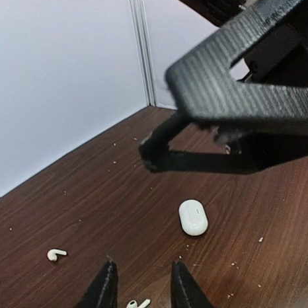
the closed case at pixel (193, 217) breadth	40 millimetres.
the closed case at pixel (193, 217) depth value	322 millimetres.
